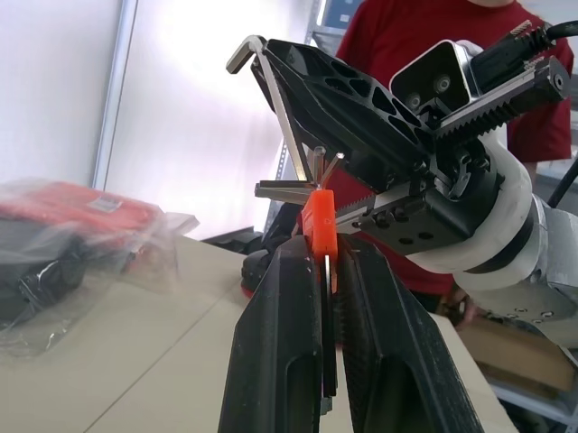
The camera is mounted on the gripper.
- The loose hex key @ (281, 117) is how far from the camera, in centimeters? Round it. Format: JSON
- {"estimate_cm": 11}
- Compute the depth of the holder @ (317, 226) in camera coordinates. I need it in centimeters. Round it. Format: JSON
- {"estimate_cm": 9}
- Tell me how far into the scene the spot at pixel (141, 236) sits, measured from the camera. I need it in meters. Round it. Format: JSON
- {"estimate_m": 0.49}
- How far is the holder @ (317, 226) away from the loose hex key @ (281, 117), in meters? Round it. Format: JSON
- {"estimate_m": 0.04}
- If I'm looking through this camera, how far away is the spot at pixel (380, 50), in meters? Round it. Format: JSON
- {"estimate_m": 0.76}
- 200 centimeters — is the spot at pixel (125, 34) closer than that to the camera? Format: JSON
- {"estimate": true}
